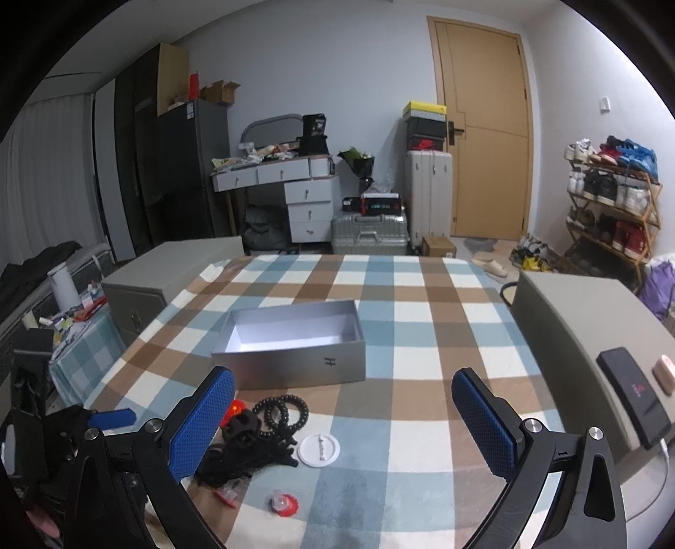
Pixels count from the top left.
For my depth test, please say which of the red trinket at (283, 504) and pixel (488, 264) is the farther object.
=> pixel (488, 264)
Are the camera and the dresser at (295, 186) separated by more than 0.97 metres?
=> yes
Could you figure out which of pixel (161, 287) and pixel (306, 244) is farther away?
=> pixel (306, 244)
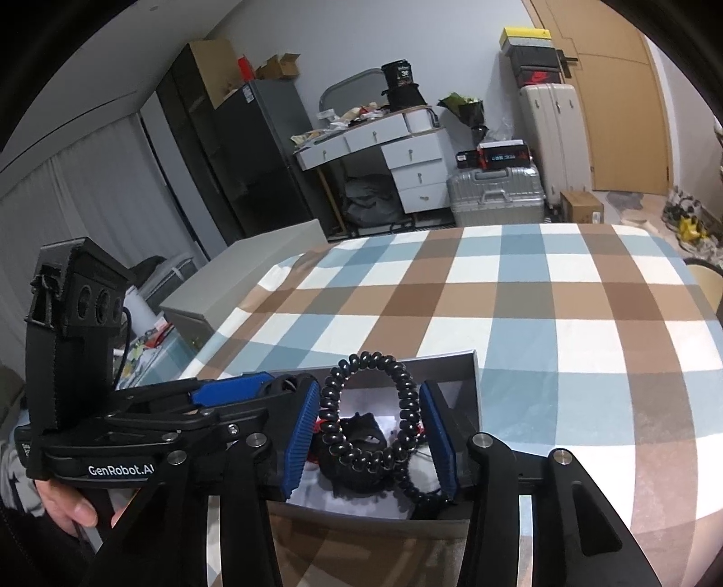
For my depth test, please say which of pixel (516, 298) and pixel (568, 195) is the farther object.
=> pixel (568, 195)
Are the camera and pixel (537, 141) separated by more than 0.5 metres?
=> yes
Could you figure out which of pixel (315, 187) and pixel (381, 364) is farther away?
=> pixel (315, 187)
